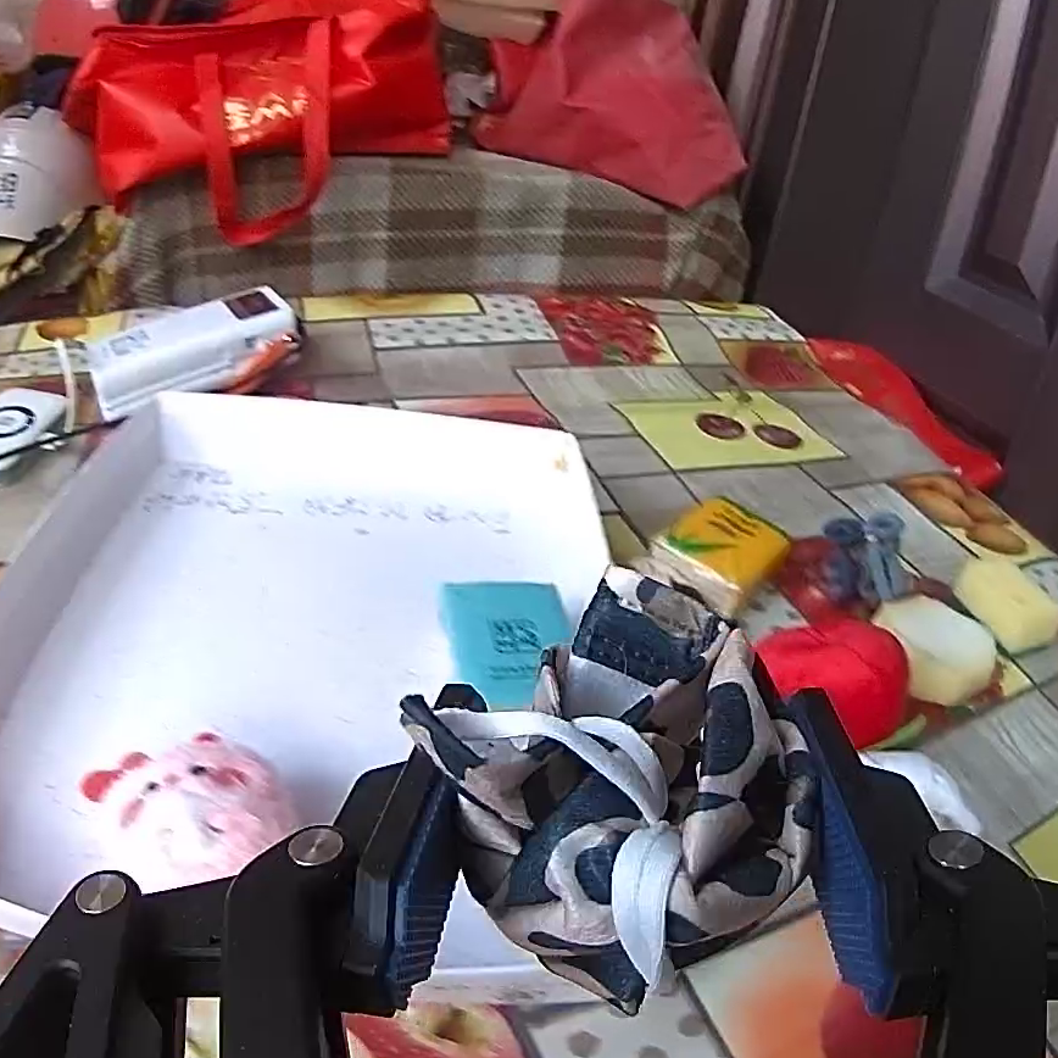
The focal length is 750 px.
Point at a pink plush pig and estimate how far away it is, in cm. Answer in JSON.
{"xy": [200, 805], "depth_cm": 16.9}
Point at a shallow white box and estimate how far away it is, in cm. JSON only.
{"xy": [29, 610], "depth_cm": 23.1}
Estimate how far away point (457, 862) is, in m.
0.09
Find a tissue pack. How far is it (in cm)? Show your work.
Position in the image: (718, 547)
Opposite edges: (671, 526), (768, 582)
Apparent size = √((768 - 671)² + (582 - 526)²) = 112 px
Actual size ≈ 5.5 cm
Distance = focal length · actual size / apparent size = 750 · 5.5 / 112 = 36.8 cm
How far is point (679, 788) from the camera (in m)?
0.10
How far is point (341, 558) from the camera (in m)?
0.34
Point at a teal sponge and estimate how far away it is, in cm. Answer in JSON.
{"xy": [507, 640], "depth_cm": 27.4}
